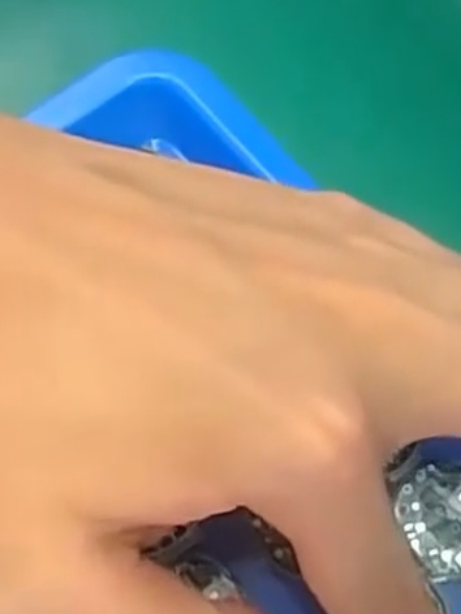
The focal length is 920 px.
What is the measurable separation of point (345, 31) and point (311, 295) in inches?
6.12

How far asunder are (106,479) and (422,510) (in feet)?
0.32

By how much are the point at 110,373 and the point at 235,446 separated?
25mm

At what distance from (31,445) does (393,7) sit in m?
0.20

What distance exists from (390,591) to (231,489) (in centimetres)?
4.0

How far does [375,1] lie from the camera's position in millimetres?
289

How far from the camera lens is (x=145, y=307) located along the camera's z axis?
16.6 cm

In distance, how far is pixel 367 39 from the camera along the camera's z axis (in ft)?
0.96

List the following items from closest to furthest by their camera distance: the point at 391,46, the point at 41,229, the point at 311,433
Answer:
1. the point at 311,433
2. the point at 41,229
3. the point at 391,46

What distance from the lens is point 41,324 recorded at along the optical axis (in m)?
0.17

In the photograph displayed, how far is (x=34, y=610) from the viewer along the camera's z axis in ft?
0.51

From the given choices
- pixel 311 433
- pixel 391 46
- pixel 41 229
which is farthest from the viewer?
pixel 391 46

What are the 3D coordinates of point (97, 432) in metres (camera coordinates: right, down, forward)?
(-0.021, 0.020, 0.157)

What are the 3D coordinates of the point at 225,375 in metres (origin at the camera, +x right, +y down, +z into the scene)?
(0.000, 0.011, 0.156)

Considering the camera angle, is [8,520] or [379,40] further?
[379,40]

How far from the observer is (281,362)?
157 mm

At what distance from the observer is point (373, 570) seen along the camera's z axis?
166 millimetres

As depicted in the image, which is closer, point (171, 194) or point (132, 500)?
point (132, 500)

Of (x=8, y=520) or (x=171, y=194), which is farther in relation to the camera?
(x=171, y=194)

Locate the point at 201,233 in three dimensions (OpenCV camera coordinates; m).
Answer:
(-0.005, -0.014, 0.176)

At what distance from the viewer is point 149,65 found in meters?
0.25

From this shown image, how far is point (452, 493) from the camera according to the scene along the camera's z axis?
224 mm
